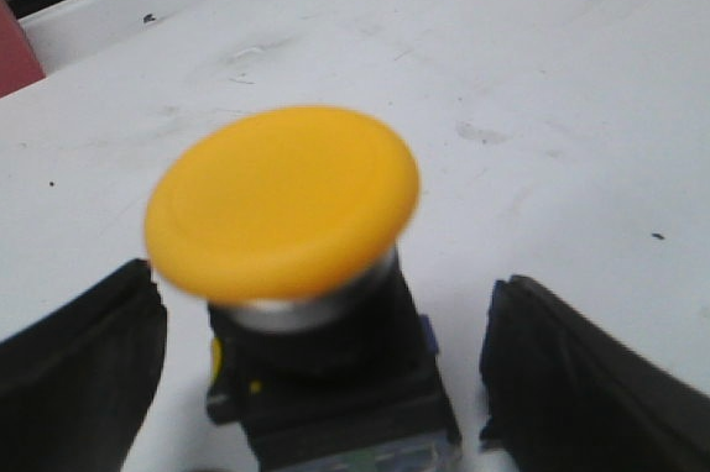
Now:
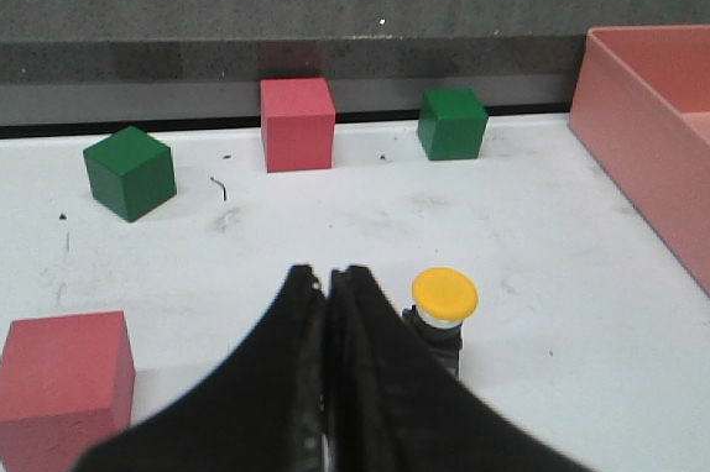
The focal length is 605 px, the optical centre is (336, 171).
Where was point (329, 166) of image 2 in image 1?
[43, 74]
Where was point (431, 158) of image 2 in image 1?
out of view
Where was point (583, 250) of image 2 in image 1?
[583, 2]
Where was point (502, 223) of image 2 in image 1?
[410, 25]
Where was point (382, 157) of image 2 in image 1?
[148, 17]
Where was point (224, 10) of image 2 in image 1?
out of view
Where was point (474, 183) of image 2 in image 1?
out of view
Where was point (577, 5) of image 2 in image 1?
out of view
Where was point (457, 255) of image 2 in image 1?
hidden
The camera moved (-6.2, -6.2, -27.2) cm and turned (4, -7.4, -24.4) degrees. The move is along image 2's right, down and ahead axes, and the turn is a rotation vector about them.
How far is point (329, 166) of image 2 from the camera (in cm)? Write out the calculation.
Same point in image 1: (43, 74)
Lens distortion: small
Without the rotation = (43, 74) rotated by (-4, 7.4, 24.4) degrees = (188, 30)
Shift in x = 188 - 329 = -141 px
Pixels from centre = 188 - 336 = -148 px
Depth = (focal length × move right - pixels from centre × move ahead) / shift = (605 × (-6.2) - (-148) × (-27.2)) / (-141) = (-3751 - 4025.6) / (-141) = -7776.6 / (-141) = 55.2 cm
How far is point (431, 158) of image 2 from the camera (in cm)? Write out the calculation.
Same point in image 1: out of view, so can't triangulate
Depth ≈ 56.9 cm
